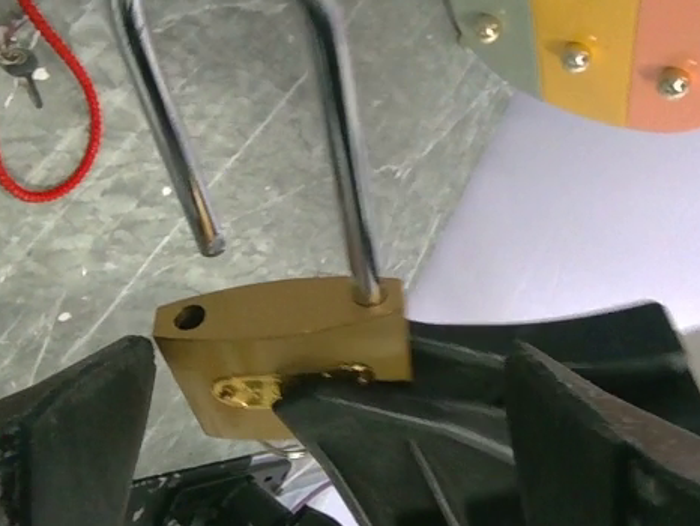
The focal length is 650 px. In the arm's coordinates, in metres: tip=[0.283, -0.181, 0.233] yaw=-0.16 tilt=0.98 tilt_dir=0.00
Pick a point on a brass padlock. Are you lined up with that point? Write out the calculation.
Brass padlock: at (242, 337)
Going straight down, the gripper lands at: (327, 350)
Error right in the image ≈ -0.012 m
Error up in the image ≈ 0.006 m
Image right, in the arm's axes = (cos(yaw), sin(yaw)) = (cos(-0.16), sin(-0.16)) = (0.987, -0.159)
Image up, in the arm's axes = (-sin(yaw), cos(yaw)) = (0.159, 0.987)
Move = error right × image right + error up × image up = -0.012 × (0.987, -0.159) + 0.006 × (0.159, 0.987) = (-0.011, 0.008) m
Target = tip + move = (0.283, -0.181) + (-0.011, 0.008) = (0.272, -0.173) m
Length of the move = √((-0.011)² + 0.008²) = 0.014 m
Lined up (within 0.02 m)? 0.014 < 0.02, so yes
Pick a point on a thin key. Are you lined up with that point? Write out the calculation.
Thin key: at (17, 60)
Going straight down, the gripper lands at: (327, 350)
Error right in the image ≈ 0.060 m (measured parallel to the ground, though from here the point appears left of the landing spot)
Error up in the image ≈ -0.011 m (measured parallel to the ground, though from here the point appears above the landing spot)
Image right, in the arm's axes = (cos(yaw), sin(yaw)) = (cos(-0.16), sin(-0.16)) = (0.987, -0.159)
Image up, in the arm's axes = (-sin(yaw), cos(yaw)) = (0.159, 0.987)
Move = error right × image right + error up × image up = 0.060 × (0.987, -0.159) + (-0.011) × (0.159, 0.987) = (0.057, -0.020) m
Target = tip + move = (0.283, -0.181) + (0.057, -0.020) = (0.340, -0.201) m
Length of the move = √(0.057² + (-0.020)²) = 0.060 m
Lined up (within 0.02 m)? 0.060 ≥ 0.02, so no
